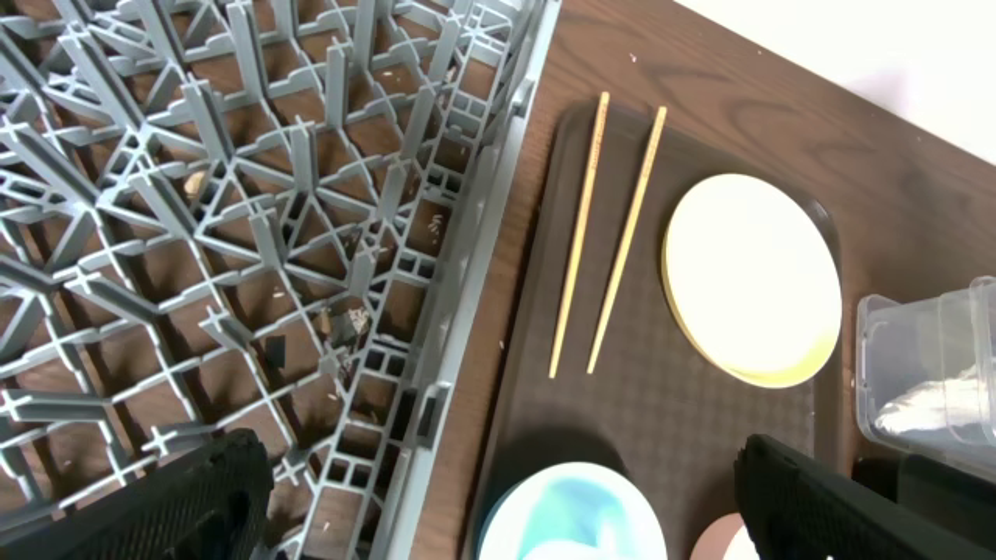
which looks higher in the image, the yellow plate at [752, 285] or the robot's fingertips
the yellow plate at [752, 285]
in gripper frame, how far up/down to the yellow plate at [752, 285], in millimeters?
down: 126 mm
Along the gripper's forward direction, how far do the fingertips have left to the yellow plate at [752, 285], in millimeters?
323 mm
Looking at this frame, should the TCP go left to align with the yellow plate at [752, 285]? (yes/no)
no
